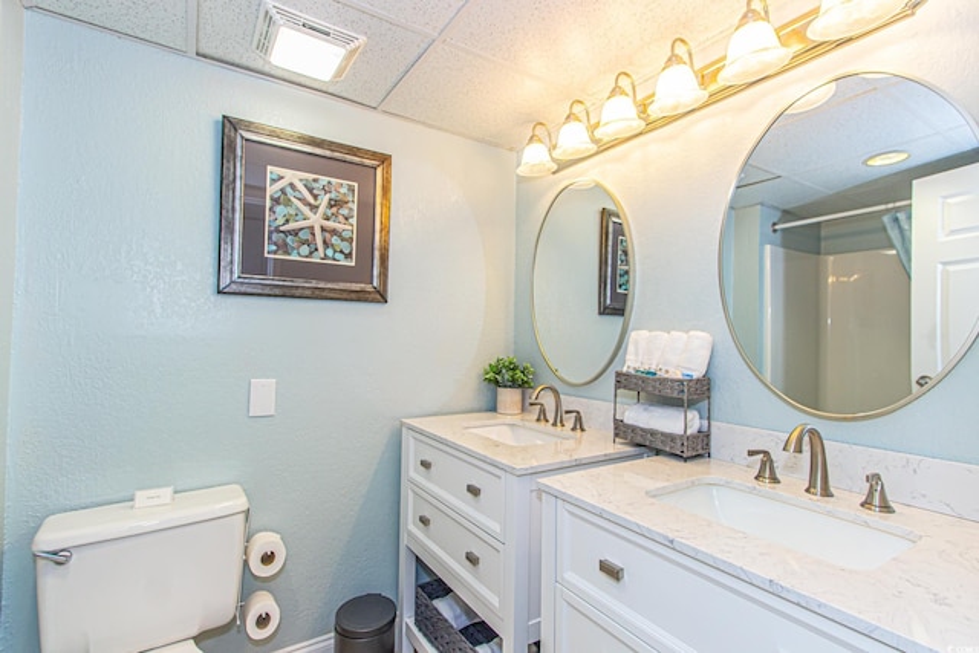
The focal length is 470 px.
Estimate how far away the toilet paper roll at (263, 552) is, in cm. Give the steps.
Endpoints: (265, 531), (265, 578)
True size ~ 15.7 cm
Apparent size = 578 - 531 = 47 px
Distance from the camera = focal length * true size / apparent size = 470 * 15.7 / 47 = 157.0 cm
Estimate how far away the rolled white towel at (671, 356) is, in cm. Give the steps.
Endpoints: (678, 331), (664, 375)
True size ~ 14.7 cm
Apparent size = sqrt((678 - 664)**2 + (375 - 331)**2) = 46 px
Distance from the camera = focal length * true size / apparent size = 470 * 14.7 / 46 = 150.2 cm
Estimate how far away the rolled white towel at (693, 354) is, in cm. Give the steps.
Endpoints: (702, 331), (688, 379)
True size ~ 14.7 cm
Apparent size = sqrt((702 - 688)**2 + (379 - 331)**2) = 50 px
Distance from the camera = focal length * true size / apparent size = 470 * 14.7 / 50 = 138.2 cm
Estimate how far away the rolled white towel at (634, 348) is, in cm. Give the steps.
Endpoints: (640, 330), (629, 371)
True size ~ 14.5 cm
Apparent size = sqrt((640 - 629)**2 + (371 - 330)**2) = 42 px
Distance from the camera = focal length * true size / apparent size = 470 * 14.5 / 42 = 162.3 cm
